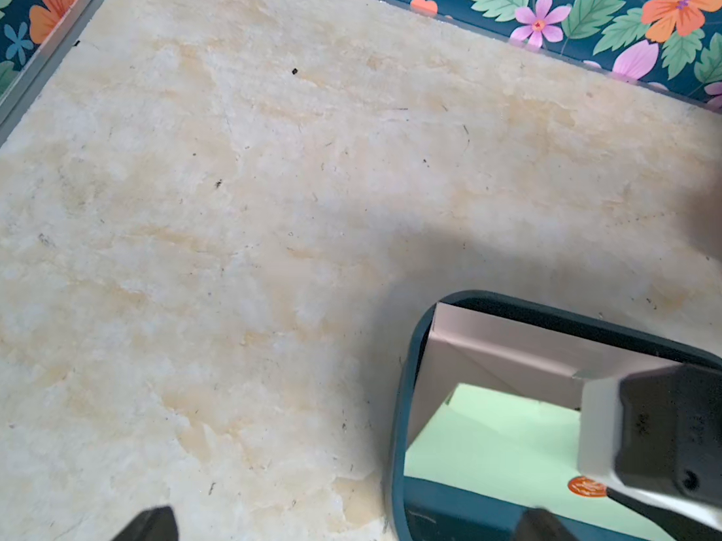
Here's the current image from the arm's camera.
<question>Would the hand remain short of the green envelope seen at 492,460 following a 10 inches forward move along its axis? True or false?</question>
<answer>false</answer>
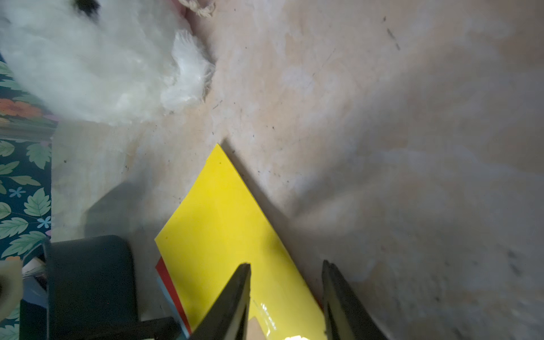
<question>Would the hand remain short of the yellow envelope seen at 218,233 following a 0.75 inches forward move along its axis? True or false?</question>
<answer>true</answer>
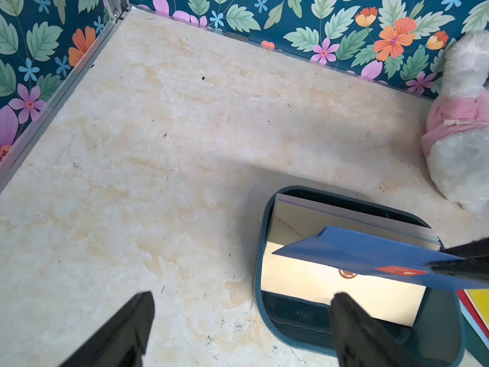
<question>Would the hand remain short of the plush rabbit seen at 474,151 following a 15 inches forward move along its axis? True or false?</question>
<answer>false</answer>
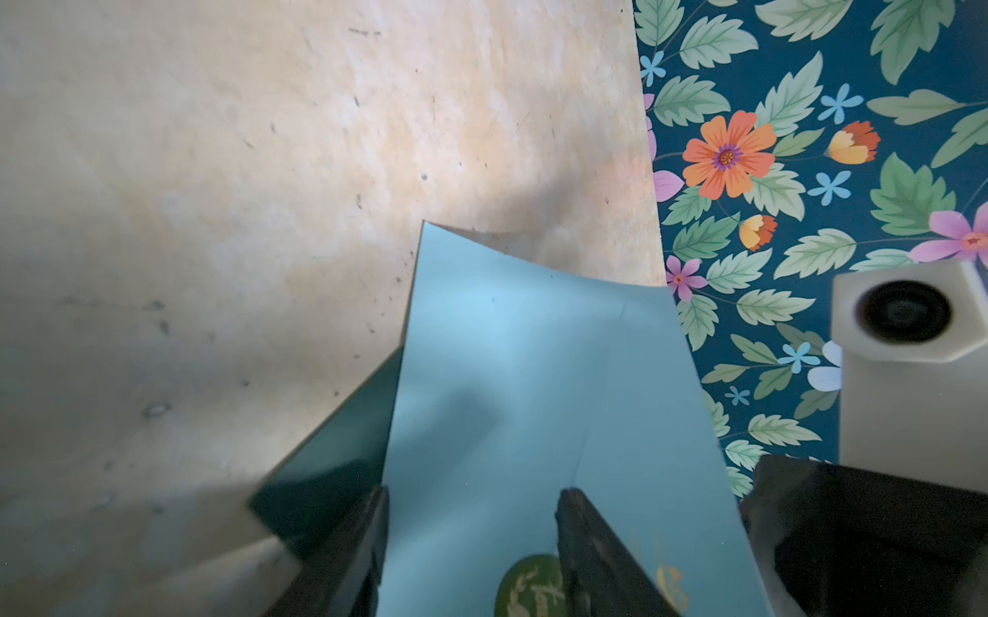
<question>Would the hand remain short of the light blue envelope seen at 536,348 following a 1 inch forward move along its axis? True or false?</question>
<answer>true</answer>
